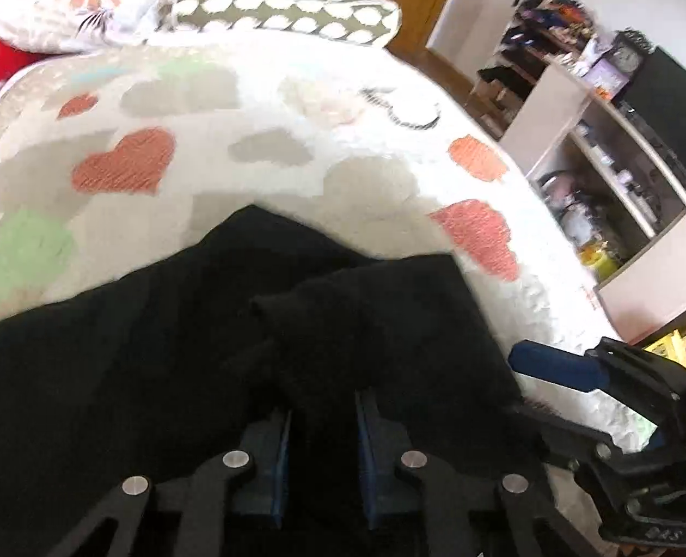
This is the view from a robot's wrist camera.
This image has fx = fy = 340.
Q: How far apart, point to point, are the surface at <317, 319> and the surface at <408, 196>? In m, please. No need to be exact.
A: 0.16 meters
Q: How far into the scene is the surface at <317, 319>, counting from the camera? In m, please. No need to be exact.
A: 0.15 meters
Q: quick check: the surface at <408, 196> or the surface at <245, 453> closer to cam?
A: the surface at <245, 453>
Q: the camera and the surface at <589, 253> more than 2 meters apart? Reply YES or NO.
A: NO
